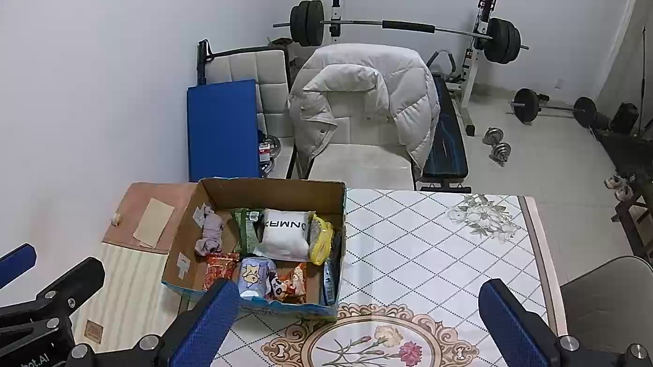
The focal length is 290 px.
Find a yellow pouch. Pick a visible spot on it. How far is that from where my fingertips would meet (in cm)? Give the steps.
Where the fingertips would meet: at (360, 277), depth ≈ 12.9 cm
Yellow pouch: at (322, 231), depth ≈ 53.8 cm
Forward = object depth − fingertip depth = 53.8 − 12.9 = 40.9 cm
Right of the fingertips ≈ -6.9 cm
Down from the fingertips ≈ 2.7 cm
Total distance = √(forward² + right² + down²) = √(40.9² + (-6.9)² + 2.7²) = 41.6 cm
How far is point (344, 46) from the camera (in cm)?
95.0
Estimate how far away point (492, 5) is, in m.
1.39
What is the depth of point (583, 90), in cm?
198.6
